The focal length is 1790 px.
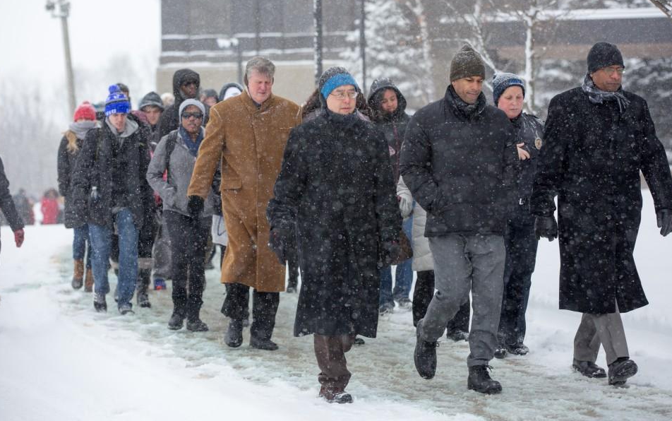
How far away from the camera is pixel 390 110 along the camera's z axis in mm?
16674

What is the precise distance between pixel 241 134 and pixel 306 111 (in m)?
0.70

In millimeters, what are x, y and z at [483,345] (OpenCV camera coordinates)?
(965, 882, 11679)

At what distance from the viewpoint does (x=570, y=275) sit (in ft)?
40.5

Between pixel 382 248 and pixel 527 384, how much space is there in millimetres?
1567

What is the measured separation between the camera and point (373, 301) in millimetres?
11359

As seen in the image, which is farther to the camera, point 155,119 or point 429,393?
point 155,119

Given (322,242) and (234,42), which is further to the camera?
(234,42)

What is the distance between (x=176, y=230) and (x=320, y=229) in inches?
214

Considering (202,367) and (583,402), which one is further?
(202,367)

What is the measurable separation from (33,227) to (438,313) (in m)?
34.1

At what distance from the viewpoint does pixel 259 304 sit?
1469cm

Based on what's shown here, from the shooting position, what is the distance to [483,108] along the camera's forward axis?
11846 millimetres

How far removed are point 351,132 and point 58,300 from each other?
9.61 metres

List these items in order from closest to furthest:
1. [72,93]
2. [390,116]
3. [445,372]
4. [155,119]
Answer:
[445,372] → [390,116] → [155,119] → [72,93]

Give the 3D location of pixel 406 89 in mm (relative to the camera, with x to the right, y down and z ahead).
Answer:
(3039, -5186, 76698)

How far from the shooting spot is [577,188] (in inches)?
480

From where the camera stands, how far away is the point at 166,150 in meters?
17.3

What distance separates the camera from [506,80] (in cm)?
1406

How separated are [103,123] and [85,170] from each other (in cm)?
54

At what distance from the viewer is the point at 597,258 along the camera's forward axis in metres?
12.0

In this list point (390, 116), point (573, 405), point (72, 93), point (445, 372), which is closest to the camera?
point (573, 405)

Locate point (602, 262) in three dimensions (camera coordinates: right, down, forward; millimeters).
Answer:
(1787, 348, 12009)
